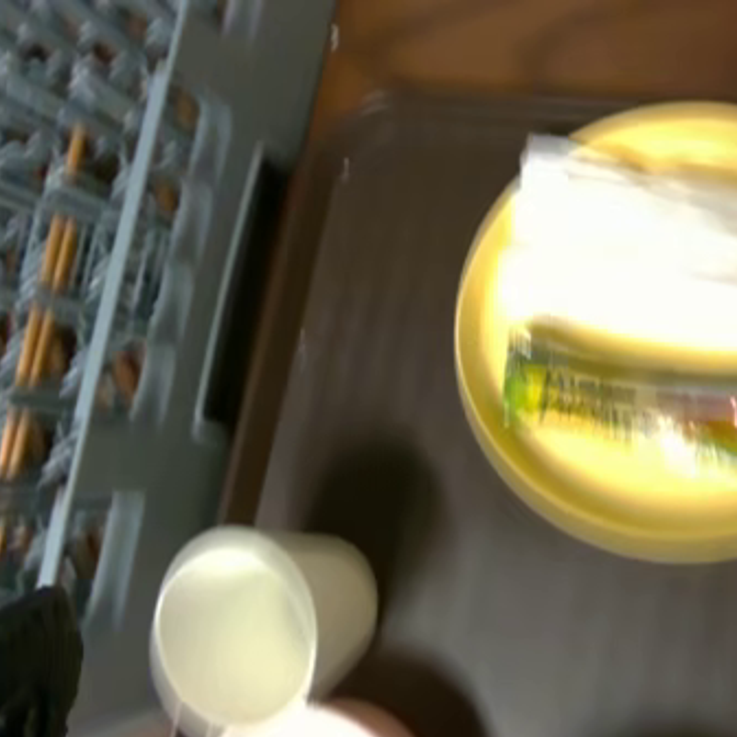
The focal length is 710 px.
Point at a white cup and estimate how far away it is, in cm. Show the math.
Pixel: (268, 599)
Endpoints: (152, 660), (369, 573)
Size in pixels = sqrt((369 - 152)^2 + (660 - 573)^2) = 234 px
Actual size: about 10.1 cm
Depth = focal length * actual size / size in pixels = 710 * 10.1 / 234 = 30.6 cm
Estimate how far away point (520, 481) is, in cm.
32.2
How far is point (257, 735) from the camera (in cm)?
28.6
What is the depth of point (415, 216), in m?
0.364
